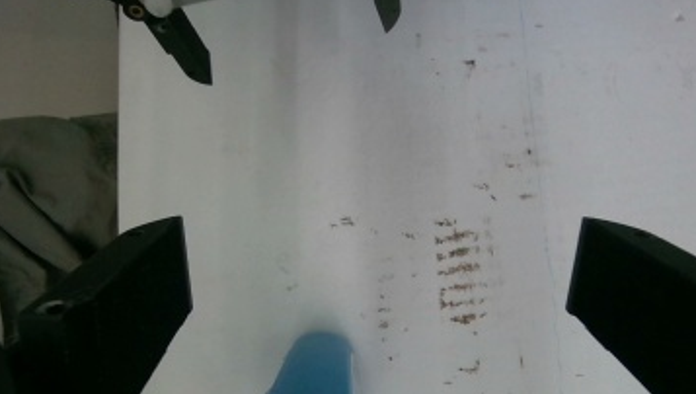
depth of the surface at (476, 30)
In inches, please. 12.3
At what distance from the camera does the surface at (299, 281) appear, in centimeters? 29.2
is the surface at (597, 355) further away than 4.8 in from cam yep
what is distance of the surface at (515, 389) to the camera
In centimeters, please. 28.2
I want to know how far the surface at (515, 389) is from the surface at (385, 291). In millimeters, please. 108
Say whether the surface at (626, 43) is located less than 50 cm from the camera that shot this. yep
